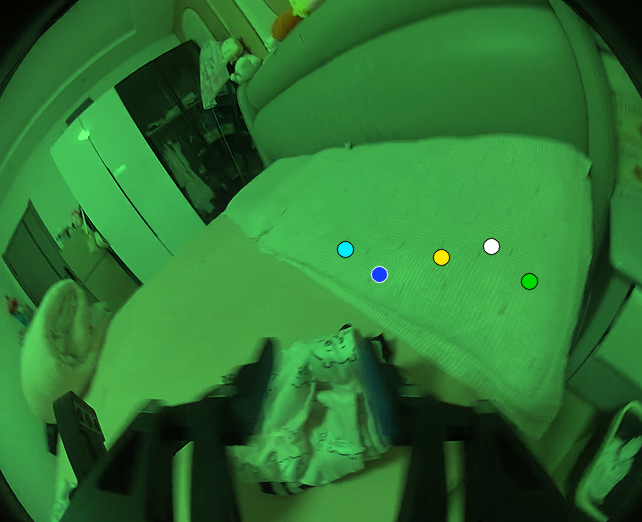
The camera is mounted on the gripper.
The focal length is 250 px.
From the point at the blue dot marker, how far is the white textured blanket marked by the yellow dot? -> Around 87 mm, point to point.
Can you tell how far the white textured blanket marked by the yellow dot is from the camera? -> Around 263 mm.
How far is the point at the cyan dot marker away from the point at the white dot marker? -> Roughly 228 mm.
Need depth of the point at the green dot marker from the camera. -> About 169 mm from the camera.
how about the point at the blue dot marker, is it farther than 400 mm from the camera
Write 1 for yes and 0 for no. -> 0
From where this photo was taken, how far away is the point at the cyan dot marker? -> Estimated at 395 mm.
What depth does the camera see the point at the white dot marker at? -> Close to 220 mm.
